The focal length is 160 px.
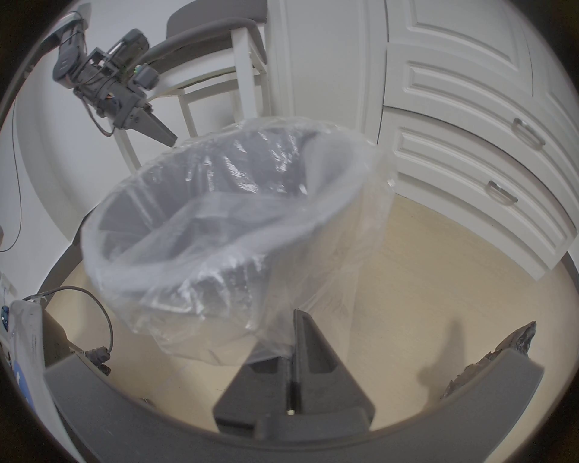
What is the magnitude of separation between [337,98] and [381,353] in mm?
642

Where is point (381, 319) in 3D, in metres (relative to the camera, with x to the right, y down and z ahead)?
(0.153, 0.147, 0.219)

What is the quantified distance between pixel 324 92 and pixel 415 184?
41.4 cm

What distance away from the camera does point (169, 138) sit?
0.224 m

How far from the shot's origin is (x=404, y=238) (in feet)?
1.088

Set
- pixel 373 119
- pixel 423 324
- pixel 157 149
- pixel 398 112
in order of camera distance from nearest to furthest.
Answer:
pixel 423 324 → pixel 398 112 → pixel 373 119 → pixel 157 149

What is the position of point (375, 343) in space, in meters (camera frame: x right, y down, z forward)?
(0.135, 0.175, 0.193)

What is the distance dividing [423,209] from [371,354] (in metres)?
0.451

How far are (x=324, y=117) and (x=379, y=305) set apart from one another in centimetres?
57.5

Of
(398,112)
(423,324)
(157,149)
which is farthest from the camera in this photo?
(157,149)

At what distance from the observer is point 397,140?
1.156 ft

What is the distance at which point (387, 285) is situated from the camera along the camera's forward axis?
0.260 meters

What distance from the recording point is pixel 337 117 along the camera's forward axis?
1.417 feet

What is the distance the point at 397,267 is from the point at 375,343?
0.162 m

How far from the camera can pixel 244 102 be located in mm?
223

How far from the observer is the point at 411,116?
28.4 centimetres

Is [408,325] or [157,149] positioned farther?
[157,149]

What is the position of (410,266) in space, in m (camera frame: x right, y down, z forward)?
(0.259, 0.073, 0.279)

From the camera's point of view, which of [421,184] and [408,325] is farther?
[421,184]

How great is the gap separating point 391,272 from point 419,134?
37.1cm

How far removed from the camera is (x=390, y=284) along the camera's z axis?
260 mm

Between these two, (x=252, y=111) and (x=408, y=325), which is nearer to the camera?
(x=408, y=325)

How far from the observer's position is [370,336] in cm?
20.3
